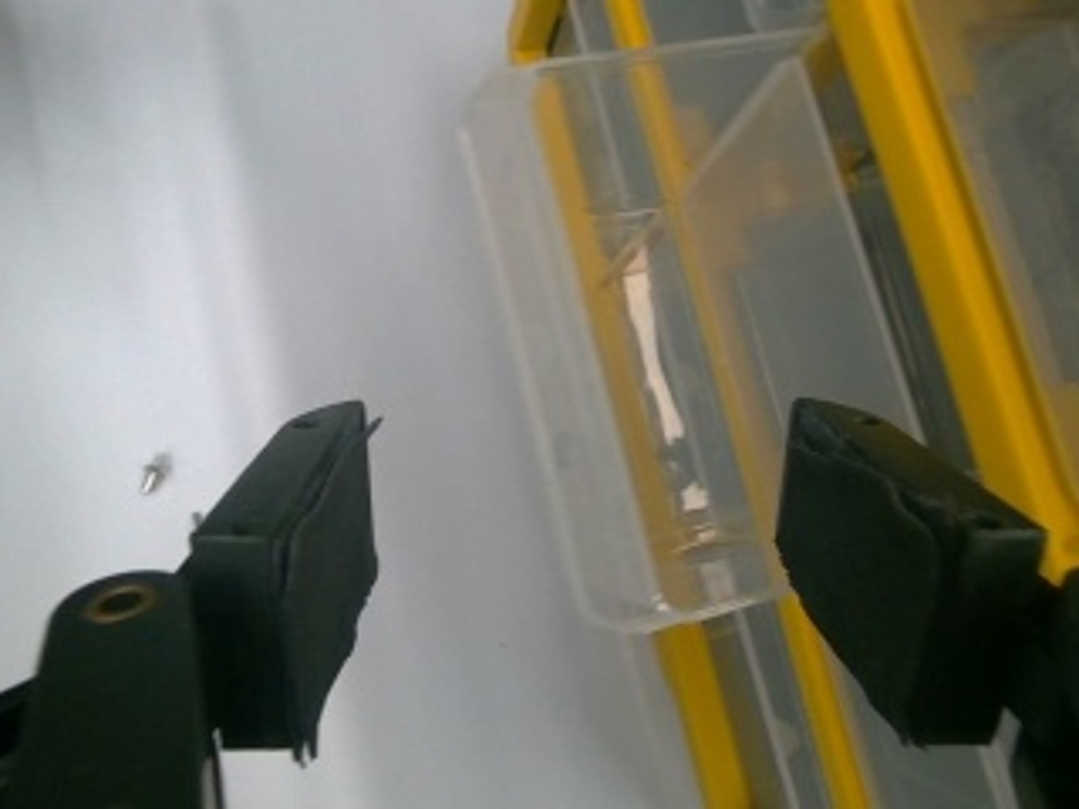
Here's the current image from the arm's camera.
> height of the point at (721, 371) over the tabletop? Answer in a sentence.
Relative to the tabletop, the height of the point at (721, 371) is 12 cm.
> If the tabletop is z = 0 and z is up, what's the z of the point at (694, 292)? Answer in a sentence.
The point at (694, 292) is 11 cm above the tabletop.
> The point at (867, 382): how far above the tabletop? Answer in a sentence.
Relative to the tabletop, the height of the point at (867, 382) is 18 cm.
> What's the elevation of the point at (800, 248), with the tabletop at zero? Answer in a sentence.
Relative to the tabletop, the height of the point at (800, 248) is 17 cm.
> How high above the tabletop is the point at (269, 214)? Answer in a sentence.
Relative to the tabletop, the height of the point at (269, 214) is 0 cm.
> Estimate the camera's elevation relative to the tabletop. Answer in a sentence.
The lens's height over the tabletop is 33 cm.
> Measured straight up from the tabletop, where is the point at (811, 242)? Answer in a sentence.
Measured up from the tabletop, the point at (811, 242) is at 17 cm.
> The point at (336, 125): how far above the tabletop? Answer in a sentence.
Measured up from the tabletop, the point at (336, 125) is at 0 cm.
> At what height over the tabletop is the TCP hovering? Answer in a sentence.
The fingertips are 22 cm off the tabletop.
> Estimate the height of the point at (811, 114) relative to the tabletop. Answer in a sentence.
Measured up from the tabletop, the point at (811, 114) is at 19 cm.
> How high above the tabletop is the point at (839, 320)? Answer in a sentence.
Relative to the tabletop, the height of the point at (839, 320) is 17 cm.
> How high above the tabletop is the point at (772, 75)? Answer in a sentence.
The point at (772, 75) is 19 cm above the tabletop.
